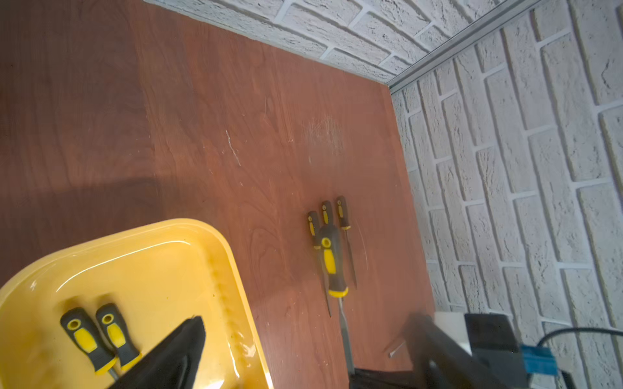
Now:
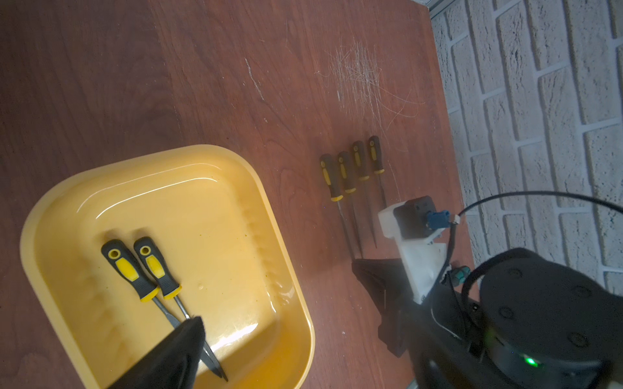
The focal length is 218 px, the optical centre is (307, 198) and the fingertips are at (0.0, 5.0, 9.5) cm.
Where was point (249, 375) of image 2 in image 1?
out of view
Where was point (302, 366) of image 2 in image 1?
out of view
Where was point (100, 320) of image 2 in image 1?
out of view
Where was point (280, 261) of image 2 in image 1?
[244, 323]
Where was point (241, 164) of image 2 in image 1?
[211, 233]
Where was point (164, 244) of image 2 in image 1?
[128, 310]
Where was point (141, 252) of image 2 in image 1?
[103, 321]
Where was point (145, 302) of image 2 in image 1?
[100, 374]
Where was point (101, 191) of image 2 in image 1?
[69, 260]
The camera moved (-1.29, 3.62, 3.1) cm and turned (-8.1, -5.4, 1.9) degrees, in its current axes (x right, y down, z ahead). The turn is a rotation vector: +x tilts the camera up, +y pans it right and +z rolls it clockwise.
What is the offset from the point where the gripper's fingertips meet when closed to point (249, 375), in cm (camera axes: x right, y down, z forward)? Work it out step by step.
Match in image 1: out of view, so can't triangulate
Depth ≈ 24.3 cm
Right of the camera ≈ -6.5 cm
Down from the camera ≈ 18.5 cm
Offset = (right, down, depth) − fingertips = (-6.5, 18.5, 24.3) − (0.0, 5.0, 9.5) = (-6.5, 13.5, 14.8) cm
Between the fingers? no
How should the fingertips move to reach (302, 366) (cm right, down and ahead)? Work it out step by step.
Match in image 1: out of view, so can't triangulate
Depth ≈ 22.6 cm
Right of the camera ≈ -0.5 cm
Down from the camera ≈ 16.3 cm
Offset = (right, down, depth) − fingertips = (-0.5, 16.3, 22.6) − (0.0, 5.0, 9.5) = (-0.5, 11.3, 13.1) cm
Between the fingers? no
